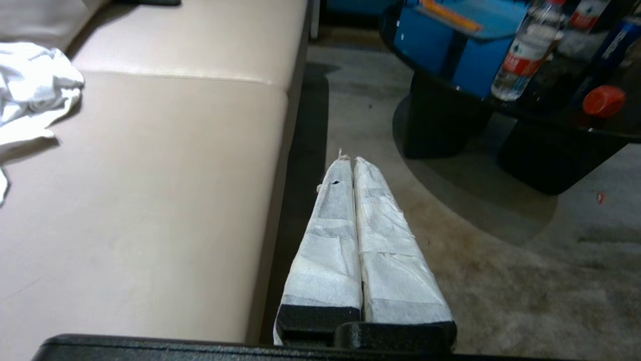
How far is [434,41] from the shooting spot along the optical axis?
36.38 inches

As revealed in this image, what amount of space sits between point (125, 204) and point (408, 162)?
97.8cm

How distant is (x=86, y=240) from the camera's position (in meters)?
0.39

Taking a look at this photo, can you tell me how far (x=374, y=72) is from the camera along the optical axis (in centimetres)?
165.9

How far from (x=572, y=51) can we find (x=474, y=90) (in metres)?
0.45

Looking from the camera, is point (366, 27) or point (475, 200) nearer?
point (475, 200)

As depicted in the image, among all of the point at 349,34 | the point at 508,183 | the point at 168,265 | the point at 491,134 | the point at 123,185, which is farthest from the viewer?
the point at 349,34

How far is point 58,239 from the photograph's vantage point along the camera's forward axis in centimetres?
38.3

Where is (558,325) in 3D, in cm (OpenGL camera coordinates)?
(60.4, -34.5, -81.7)

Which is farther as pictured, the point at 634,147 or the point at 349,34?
the point at 349,34

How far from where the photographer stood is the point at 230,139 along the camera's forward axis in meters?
0.55

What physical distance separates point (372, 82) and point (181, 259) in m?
1.42

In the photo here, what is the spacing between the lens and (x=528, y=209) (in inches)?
42.89

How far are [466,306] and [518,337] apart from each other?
13.1 centimetres

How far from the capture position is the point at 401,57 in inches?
33.16

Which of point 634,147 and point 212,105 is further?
point 634,147

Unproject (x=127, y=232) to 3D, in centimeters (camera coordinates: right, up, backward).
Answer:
(-23.5, -5.5, -39.8)

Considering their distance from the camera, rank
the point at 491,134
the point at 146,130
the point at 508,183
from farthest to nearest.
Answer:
the point at 491,134, the point at 508,183, the point at 146,130

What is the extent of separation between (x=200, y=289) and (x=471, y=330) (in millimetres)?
702

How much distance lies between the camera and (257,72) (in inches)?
28.95

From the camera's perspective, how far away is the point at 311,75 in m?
1.60

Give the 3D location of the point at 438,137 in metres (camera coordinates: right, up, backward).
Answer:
(0.412, 0.177, -1.129)

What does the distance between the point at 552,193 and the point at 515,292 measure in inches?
18.48
